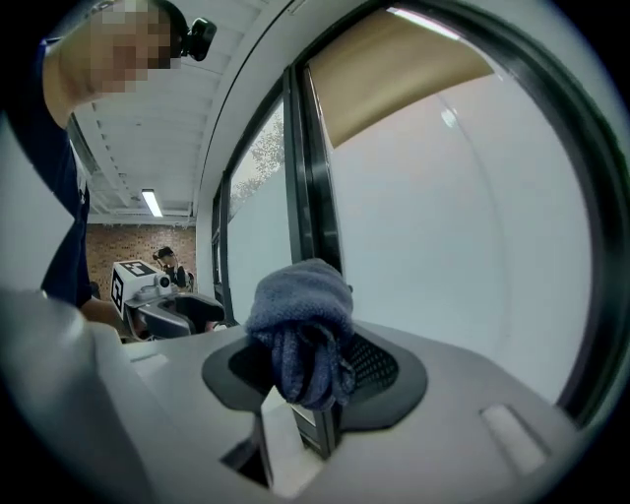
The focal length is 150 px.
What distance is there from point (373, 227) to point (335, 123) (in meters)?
0.405

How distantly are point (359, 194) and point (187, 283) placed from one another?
2.500 metres

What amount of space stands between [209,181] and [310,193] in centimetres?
237.8

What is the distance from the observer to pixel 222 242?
172.2 cm

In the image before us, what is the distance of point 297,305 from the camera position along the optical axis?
0.073 meters

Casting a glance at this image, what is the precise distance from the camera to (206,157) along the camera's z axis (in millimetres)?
1524

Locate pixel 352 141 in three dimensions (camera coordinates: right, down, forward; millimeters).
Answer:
(124, -337, 411)

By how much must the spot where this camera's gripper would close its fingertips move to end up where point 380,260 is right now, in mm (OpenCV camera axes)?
(181, -16, 264)

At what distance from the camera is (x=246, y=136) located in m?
1.250

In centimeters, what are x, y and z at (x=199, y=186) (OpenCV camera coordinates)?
(-198.4, -103.1, 208.5)

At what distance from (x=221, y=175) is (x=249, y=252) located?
1.645 m

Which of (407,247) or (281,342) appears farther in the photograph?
(407,247)

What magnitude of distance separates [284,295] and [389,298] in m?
0.361

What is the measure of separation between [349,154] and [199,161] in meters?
2.229

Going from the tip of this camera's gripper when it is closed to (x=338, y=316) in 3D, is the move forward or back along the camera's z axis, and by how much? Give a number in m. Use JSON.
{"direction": "back", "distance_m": 0.030}

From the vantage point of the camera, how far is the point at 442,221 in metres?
0.258

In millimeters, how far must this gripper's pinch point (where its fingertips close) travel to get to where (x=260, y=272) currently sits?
925

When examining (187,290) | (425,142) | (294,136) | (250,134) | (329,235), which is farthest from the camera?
(187,290)

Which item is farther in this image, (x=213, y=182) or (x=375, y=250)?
(x=213, y=182)

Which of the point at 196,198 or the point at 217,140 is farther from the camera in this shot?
the point at 196,198

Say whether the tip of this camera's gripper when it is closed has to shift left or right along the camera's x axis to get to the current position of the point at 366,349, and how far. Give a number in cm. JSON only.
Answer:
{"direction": "right", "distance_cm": 3.7}

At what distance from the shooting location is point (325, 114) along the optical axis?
0.466 metres

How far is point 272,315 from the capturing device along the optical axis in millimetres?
72

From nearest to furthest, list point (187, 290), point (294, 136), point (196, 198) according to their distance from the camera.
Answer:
point (294, 136), point (187, 290), point (196, 198)

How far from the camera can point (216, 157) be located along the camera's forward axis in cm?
153.0

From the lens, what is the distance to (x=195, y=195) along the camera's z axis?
2.427 metres

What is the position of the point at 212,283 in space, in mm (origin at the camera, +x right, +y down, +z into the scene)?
(-1760, 653, 2225)
